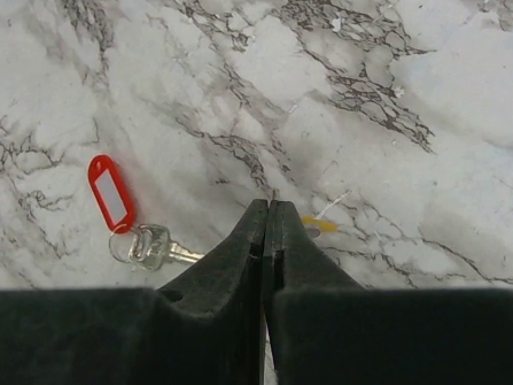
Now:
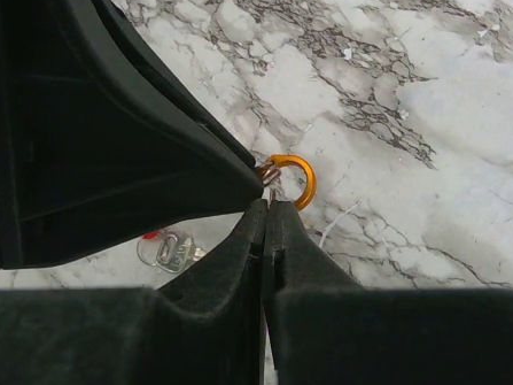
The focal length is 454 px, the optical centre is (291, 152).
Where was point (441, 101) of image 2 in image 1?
[440, 77]
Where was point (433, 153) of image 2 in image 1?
[431, 135]
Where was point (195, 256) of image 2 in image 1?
[172, 252]
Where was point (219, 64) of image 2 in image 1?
[195, 40]
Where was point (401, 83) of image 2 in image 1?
[395, 56]
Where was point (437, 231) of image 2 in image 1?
[435, 222]
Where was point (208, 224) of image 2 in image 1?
[184, 217]
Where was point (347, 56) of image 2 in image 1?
[335, 28]
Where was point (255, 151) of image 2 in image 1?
[235, 135]
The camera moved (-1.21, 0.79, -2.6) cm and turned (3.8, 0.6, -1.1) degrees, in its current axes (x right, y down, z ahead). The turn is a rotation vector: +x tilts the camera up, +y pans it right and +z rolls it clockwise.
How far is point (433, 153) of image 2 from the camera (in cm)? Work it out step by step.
In image 1: (431, 135)
Lens distortion: small
With the camera's turn undone = (431, 135) rotated by (-3.8, -0.6, 1.1) degrees = (426, 168)
Disparity in y = 168 - 153 = 15 px
Pixels from centre = 168 - 152 = 16 px
Depth = (focal length * move down - pixels from centre * move ahead) / disparity = (454 * 0.79 - 16 * (-2.6)) / 15 = (358.66 - (-41.6)) / 15 = 400.26 / 15 = 26.7 cm
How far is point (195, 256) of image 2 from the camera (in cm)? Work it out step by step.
In image 1: (172, 252)
Lens distortion: small
With the camera's turn undone = (172, 252) rotated by (-3.8, -0.6, 1.1) degrees = (163, 282)
Disparity in x = 163 - 195 = -32 px
Pixels from centre = 163 - 291 = -128 px
Depth = (focal length * move right - pixels from centre * move ahead) / disparity = (454 * (-1.21) - (-128) * (-2.6)) / (-32) = (-549.34 - 332.8) / (-32) = -882.14 / (-32) = 27.6 cm
